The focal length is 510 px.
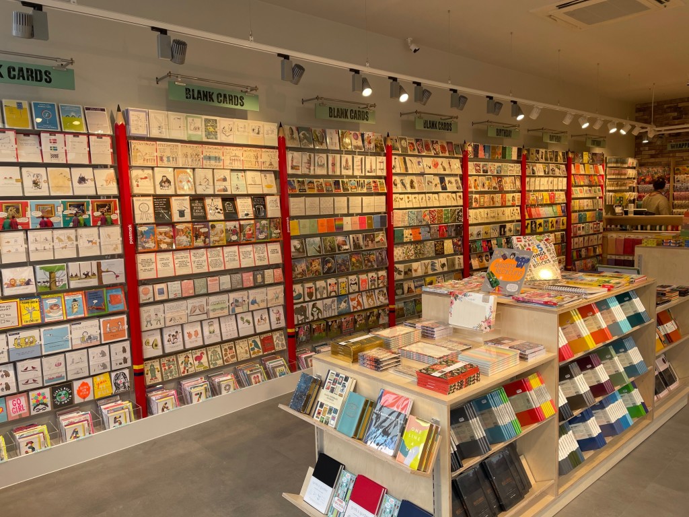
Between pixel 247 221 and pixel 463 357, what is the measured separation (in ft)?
9.41

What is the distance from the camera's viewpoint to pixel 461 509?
259 cm

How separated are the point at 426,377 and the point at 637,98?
10.7 metres

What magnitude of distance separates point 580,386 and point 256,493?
2214mm

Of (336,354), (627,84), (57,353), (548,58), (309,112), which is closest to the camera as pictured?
(336,354)

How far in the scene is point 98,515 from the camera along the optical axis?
315 cm

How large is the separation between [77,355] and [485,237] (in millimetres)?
5580

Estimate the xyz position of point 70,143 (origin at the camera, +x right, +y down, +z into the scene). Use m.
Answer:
(-2.10, -0.89, 3.92)

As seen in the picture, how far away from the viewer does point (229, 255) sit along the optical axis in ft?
16.0

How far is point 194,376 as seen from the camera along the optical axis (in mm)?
4867

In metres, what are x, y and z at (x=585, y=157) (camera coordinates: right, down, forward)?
(4.52, -1.89, 9.57)

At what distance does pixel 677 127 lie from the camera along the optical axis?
9.04 meters

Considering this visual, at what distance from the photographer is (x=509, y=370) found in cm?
274

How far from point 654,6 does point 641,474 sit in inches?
179

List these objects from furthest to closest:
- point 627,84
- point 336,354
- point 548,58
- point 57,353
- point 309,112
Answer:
point 627,84
point 548,58
point 309,112
point 57,353
point 336,354

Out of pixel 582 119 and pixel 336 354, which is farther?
pixel 582 119

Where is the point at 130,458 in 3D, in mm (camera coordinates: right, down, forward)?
(-1636, 1527, 3910)

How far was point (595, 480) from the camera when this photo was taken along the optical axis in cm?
336

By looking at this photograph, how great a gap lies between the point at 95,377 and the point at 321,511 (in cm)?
233

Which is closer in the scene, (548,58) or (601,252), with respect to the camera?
(548,58)

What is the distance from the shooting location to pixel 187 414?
4.46 m

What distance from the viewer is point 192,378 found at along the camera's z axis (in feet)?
15.8

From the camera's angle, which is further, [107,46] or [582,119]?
[582,119]
